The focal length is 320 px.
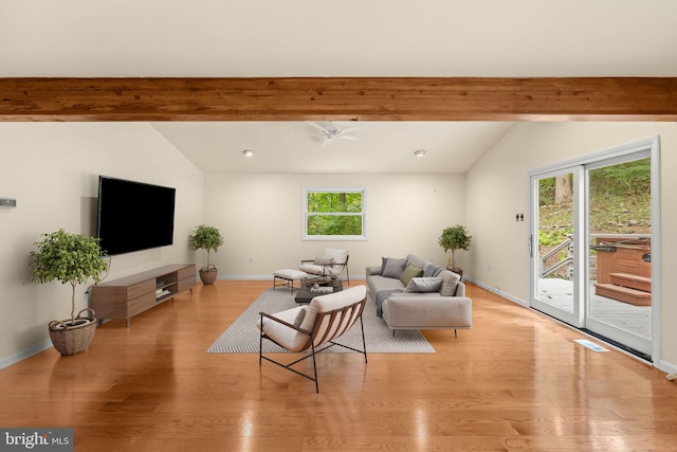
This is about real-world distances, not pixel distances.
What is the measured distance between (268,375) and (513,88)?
3.14 metres

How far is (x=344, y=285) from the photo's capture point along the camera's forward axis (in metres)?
6.62

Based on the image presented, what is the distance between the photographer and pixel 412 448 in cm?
194

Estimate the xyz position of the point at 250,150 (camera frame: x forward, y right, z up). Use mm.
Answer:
(6250, -1749, 1487)

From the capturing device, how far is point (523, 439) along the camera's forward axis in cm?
201

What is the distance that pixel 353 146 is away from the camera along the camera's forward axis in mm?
6098

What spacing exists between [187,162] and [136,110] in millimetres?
4469

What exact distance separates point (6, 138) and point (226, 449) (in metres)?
3.47

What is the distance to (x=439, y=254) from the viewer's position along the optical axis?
7441 millimetres

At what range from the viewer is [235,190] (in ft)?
24.2

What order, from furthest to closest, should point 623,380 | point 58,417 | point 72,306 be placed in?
1. point 72,306
2. point 623,380
3. point 58,417

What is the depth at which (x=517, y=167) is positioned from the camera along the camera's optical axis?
5234 mm

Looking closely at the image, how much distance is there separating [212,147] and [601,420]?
6.50m

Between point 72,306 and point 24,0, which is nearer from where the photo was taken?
point 24,0

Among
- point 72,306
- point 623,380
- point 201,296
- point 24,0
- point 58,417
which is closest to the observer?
point 24,0

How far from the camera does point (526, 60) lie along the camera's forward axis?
2.27 meters

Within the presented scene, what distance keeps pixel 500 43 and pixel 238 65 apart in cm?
186

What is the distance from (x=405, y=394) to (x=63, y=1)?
138 inches

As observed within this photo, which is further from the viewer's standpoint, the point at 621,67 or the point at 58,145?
the point at 58,145

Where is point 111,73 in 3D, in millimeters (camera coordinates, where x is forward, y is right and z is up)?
(2418, -1738, 1167)

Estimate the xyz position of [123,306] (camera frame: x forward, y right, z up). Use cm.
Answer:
(398, -271, -101)

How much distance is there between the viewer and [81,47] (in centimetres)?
217
